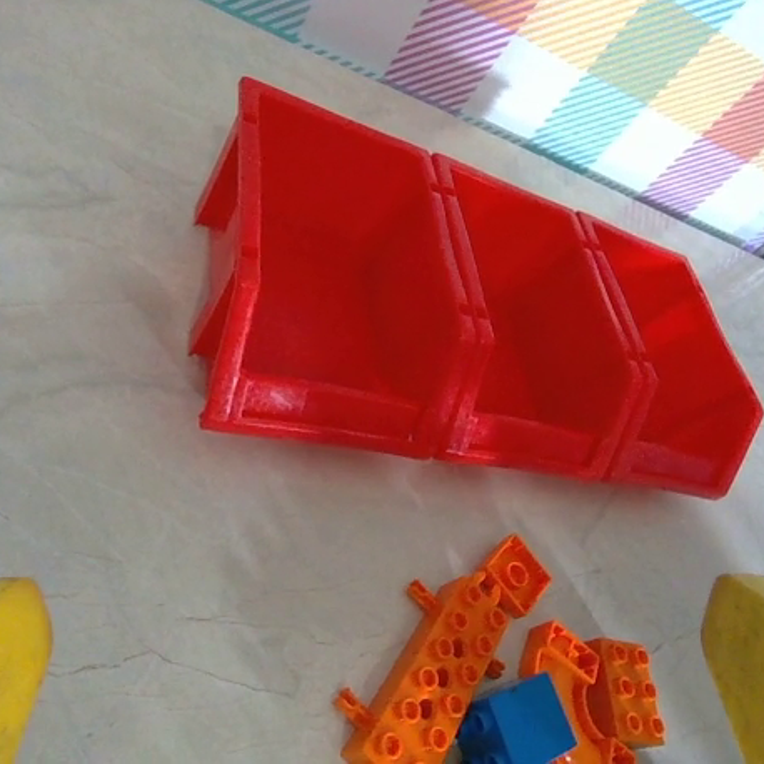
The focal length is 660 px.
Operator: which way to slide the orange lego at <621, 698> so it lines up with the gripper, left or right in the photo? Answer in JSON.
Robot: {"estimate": "left"}
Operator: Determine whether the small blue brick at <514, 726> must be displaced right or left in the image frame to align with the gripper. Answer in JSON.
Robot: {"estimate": "left"}
